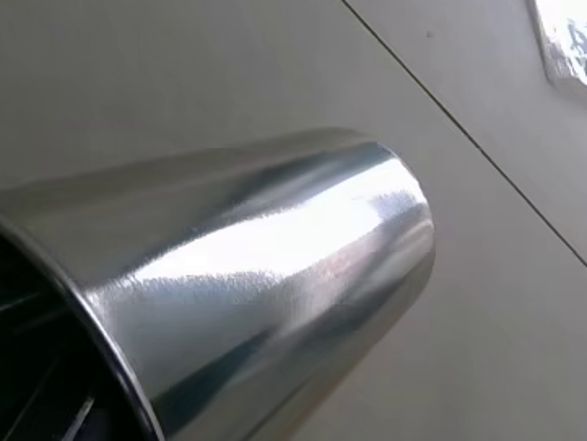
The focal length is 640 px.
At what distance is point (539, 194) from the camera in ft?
0.887

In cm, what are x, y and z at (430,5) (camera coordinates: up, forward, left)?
(9.3, 27.3, -5.9)

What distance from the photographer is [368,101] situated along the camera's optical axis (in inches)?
8.58

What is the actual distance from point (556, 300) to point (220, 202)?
0.192 metres

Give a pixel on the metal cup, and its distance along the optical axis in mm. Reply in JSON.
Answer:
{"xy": [207, 275], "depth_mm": 88}

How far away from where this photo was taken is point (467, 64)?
273mm

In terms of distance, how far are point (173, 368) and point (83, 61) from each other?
98 mm

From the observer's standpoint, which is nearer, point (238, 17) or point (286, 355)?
point (286, 355)

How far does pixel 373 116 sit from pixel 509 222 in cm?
7.5

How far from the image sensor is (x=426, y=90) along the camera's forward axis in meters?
0.245

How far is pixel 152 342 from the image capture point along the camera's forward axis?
0.073 m

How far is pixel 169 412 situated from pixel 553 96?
11.93 inches

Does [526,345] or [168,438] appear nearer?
[168,438]

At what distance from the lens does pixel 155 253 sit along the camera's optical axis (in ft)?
0.272

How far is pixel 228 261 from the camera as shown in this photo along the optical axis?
0.092m

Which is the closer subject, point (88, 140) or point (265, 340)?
point (265, 340)

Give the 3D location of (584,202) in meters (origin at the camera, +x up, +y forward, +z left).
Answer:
(0.009, 0.295, -0.140)

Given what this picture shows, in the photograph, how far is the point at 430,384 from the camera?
177mm
